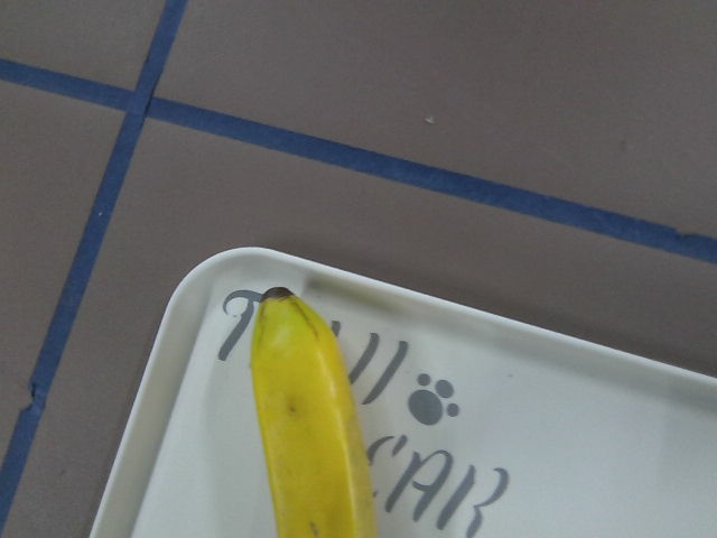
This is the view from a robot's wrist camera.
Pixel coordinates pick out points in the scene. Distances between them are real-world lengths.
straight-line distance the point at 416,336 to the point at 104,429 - 13.5 cm.
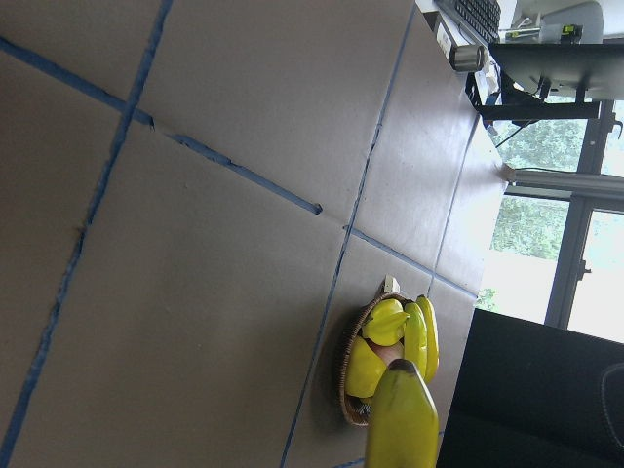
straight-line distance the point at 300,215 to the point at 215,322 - 17.9 cm.
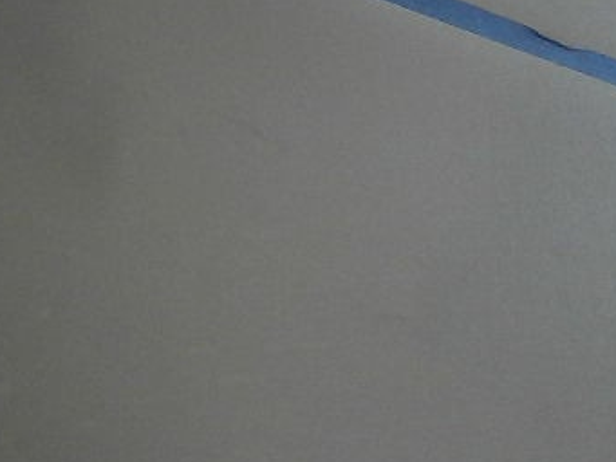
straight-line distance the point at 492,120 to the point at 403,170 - 4.2 cm.
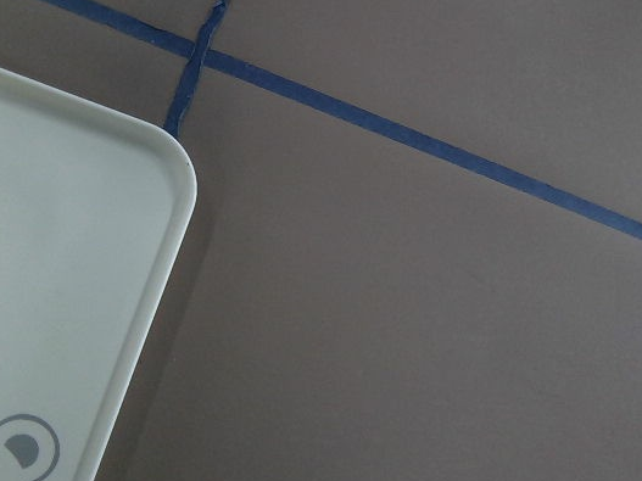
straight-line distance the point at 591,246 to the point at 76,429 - 30.8 cm.
